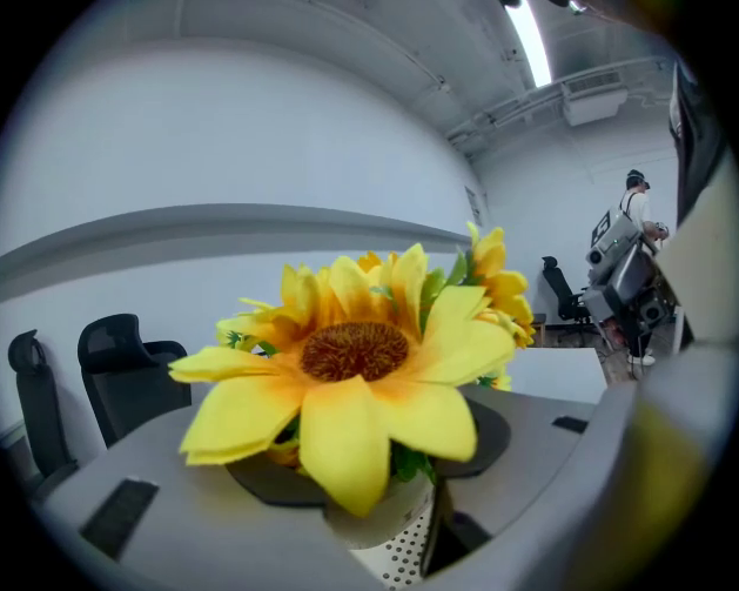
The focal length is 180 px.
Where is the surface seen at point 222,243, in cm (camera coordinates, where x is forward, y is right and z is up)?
(57.8, -59.2, 20.9)

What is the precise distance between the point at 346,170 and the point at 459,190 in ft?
5.10

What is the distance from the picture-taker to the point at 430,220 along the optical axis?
1.21 meters

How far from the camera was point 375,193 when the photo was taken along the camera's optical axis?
35.59 inches

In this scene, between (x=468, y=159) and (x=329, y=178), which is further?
(x=468, y=159)

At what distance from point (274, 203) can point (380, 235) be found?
2.207ft

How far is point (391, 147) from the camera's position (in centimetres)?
106.4

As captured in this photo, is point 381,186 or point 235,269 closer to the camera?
point 235,269

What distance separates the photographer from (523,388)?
363 mm

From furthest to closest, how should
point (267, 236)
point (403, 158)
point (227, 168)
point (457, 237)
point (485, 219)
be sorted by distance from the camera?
1. point (485, 219)
2. point (457, 237)
3. point (403, 158)
4. point (267, 236)
5. point (227, 168)

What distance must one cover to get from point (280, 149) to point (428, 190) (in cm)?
111.0

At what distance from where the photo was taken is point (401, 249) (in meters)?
1.21

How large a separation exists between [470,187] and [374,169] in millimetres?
1843

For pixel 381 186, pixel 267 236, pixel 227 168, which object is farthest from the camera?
pixel 381 186

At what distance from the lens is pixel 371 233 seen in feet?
3.47

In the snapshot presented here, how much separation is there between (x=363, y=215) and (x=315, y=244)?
285 mm

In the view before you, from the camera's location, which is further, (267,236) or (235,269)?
(267,236)

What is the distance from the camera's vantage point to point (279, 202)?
1.933ft

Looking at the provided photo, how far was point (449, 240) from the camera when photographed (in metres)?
1.67

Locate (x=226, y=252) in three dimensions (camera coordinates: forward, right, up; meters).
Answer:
(0.588, -0.577, 0.175)

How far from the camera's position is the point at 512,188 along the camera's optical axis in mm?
1941

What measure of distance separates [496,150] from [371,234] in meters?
2.80

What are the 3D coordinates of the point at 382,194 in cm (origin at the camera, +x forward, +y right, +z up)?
(93.7, 7.5, 58.2)
